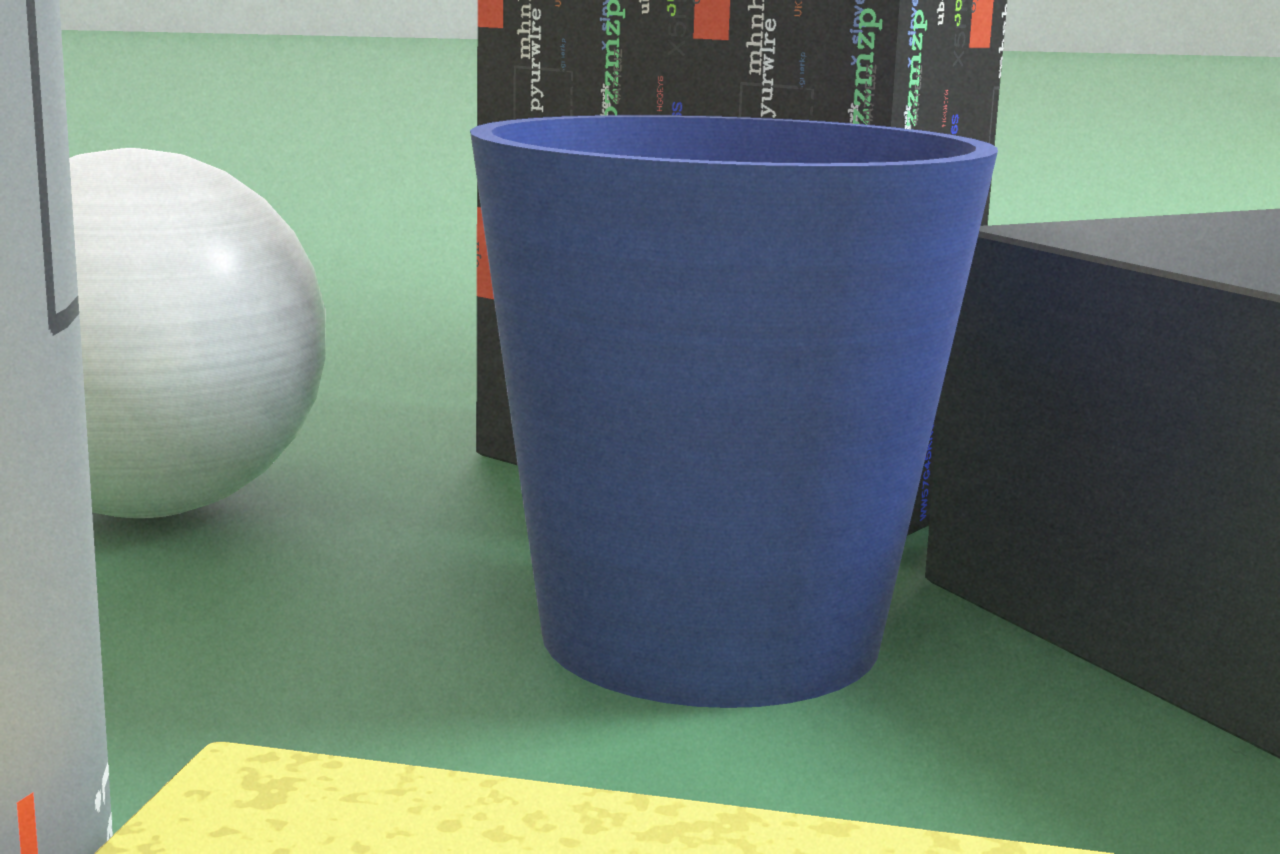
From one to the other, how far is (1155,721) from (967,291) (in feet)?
0.243

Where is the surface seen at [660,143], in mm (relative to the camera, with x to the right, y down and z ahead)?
(3, -46, 262)

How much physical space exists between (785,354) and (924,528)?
0.109 m

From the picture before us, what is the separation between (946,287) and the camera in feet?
0.706

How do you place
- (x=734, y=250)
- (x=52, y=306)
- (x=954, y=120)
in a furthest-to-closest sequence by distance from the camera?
1. (x=954, y=120)
2. (x=734, y=250)
3. (x=52, y=306)

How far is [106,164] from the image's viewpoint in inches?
10.78

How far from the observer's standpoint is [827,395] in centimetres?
20.8

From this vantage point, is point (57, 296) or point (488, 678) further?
point (488, 678)

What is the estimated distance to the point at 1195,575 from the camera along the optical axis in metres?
0.223

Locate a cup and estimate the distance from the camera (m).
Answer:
(723, 384), 0.205 m

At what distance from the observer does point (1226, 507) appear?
0.217 meters

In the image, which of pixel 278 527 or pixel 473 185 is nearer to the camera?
pixel 278 527

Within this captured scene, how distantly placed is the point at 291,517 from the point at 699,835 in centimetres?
17.8

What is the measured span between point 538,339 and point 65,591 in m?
0.090

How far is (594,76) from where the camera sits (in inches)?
11.87

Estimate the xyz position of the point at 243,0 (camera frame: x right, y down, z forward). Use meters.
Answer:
(-0.677, -0.728, 2.736)

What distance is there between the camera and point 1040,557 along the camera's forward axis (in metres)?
0.250

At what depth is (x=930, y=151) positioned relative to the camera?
0.244 metres
